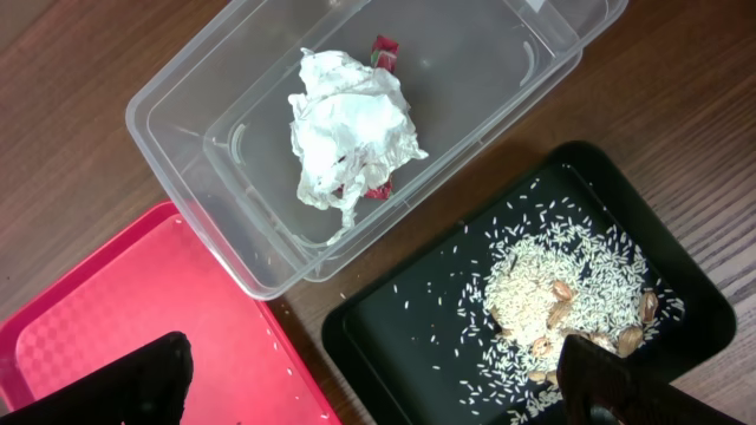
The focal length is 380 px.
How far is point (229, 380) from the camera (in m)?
0.370
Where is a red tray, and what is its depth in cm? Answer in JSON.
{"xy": [150, 287], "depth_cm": 38.6}
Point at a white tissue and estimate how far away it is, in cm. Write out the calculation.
Pixel: (352, 125)
Endpoints: (296, 154), (408, 111)
Apparent size = √((408 - 296)² + (154 - 111)²) = 120 px
True size ≈ 10.0 cm
Depth = focal length × true size / apparent size = 380 × 10.0 / 120 = 31.7 cm
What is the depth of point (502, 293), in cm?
33.3
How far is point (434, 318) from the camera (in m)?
0.343
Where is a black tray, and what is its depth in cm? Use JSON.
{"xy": [384, 354], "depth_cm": 34.9}
